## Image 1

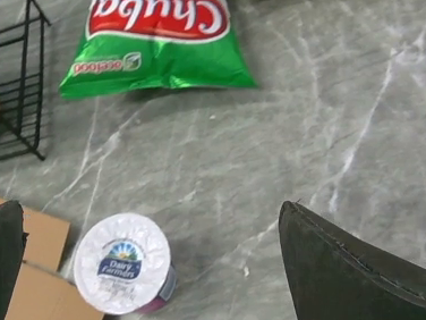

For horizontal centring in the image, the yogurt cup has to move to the right.
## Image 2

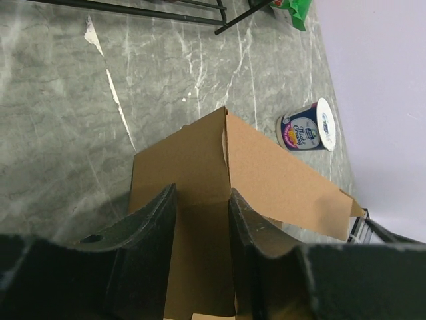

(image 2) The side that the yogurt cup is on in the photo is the right.
